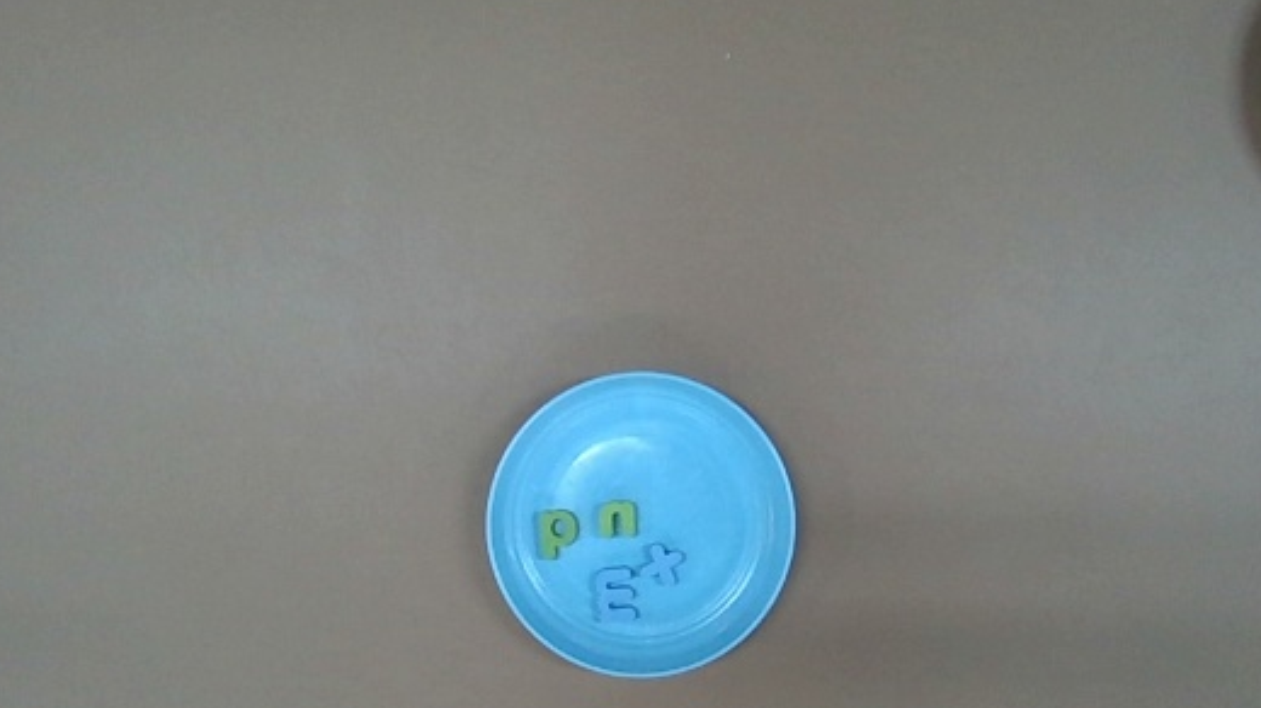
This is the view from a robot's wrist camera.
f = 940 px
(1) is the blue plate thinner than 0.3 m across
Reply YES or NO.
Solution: YES.
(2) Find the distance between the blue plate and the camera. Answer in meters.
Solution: Roughly 0.628 m.
